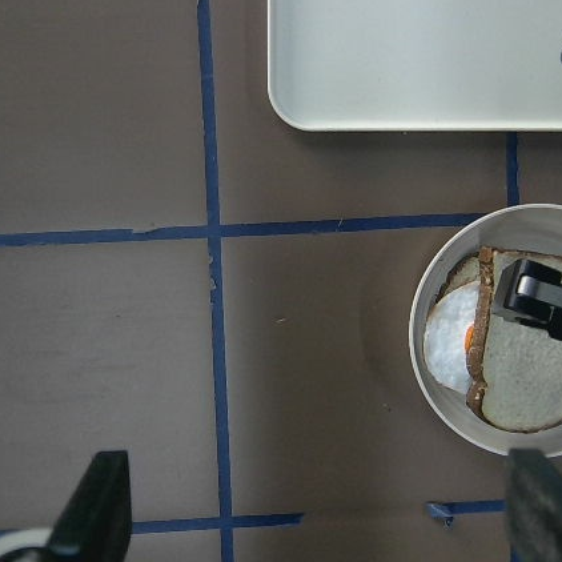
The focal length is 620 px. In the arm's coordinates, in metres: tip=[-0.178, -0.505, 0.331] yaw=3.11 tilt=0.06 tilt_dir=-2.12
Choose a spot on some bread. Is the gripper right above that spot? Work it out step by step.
Bread: pixel (532, 378)
Spot straight below the gripper: (268, 292)
Gap right in the image: about 0.200 m
Gap up in the image: about -0.065 m
Image right, in the arm's axes = (cos(yaw), sin(yaw)) = (cos(3.11), sin(3.11)) = (-1.000, 0.032)
Image up, in the arm's axes = (-sin(yaw), cos(yaw)) = (-0.032, -1.000)
Move = gap right * image right + gap up * image up = 0.200 * (-1.000, 0.032) + (-0.065) * (-0.032, -1.000) = (-0.198, 0.071) m
New position = tip + move = (-0.178, -0.505) + (-0.198, 0.071) = (-0.376, -0.434) m
Distance to move = sqrt((-0.198)^2 + 0.071^2) = 0.210 m
Lined up (within 0.02 m)? 0.210 >= 0.02, so no
